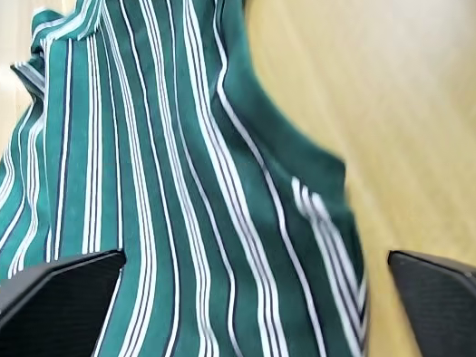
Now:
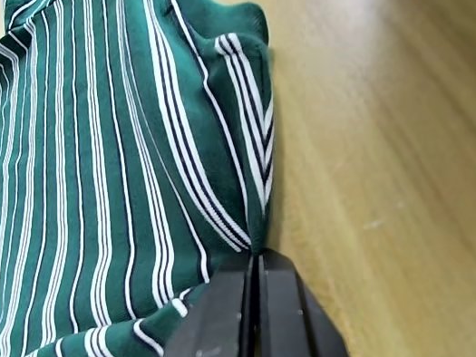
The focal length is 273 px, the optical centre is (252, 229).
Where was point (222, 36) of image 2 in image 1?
moved
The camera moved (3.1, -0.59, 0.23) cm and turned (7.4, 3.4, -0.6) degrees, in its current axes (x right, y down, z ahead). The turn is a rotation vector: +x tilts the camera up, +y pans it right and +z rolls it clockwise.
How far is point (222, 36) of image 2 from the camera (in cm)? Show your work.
In image 1: it moved, so can't triangulate
Depth by eye ≈ 10.8 cm
